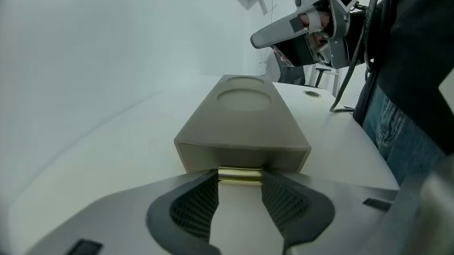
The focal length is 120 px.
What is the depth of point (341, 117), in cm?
27.7
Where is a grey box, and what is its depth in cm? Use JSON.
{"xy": [243, 124], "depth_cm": 13.3}
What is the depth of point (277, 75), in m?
1.982
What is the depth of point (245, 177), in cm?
11.0
